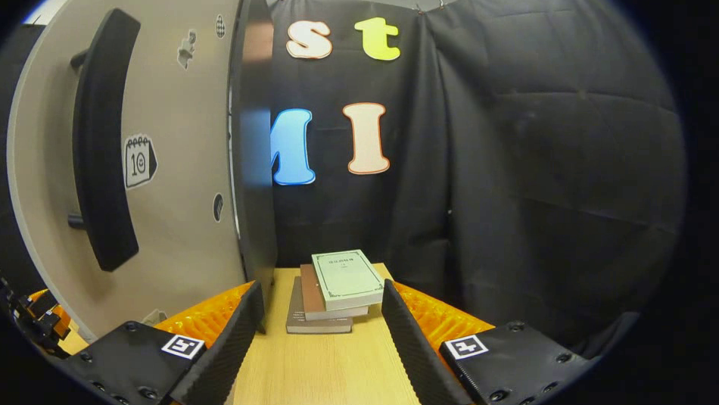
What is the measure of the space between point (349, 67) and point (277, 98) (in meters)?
0.305

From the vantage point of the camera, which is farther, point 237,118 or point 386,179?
point 386,179

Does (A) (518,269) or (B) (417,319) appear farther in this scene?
(A) (518,269)

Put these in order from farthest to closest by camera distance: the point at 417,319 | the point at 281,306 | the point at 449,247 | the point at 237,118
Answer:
1. the point at 449,247
2. the point at 281,306
3. the point at 237,118
4. the point at 417,319

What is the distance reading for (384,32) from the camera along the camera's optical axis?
0.783 meters

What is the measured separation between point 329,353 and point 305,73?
967 millimetres

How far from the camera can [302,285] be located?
0.654 metres

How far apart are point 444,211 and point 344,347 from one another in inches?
25.19

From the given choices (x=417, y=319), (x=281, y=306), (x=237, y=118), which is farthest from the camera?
(x=281, y=306)

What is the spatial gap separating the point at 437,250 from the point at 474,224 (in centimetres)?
21.5

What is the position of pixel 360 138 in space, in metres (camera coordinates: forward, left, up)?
(0.846, -0.008, 0.260)

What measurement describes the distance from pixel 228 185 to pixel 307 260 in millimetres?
599

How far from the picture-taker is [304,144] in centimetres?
78.2

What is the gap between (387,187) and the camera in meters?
0.913

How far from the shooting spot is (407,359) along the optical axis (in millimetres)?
87

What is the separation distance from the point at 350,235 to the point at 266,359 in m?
0.592

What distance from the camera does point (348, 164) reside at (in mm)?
854

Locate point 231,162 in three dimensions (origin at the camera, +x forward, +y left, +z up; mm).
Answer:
(348, 205, 72)

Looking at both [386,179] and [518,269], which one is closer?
[518,269]

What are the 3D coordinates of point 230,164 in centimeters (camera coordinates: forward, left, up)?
(34.9, 20.7, 6.8)

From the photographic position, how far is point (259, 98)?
447 mm

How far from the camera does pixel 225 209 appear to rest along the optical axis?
0.342 m

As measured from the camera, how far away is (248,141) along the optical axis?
15.43 inches
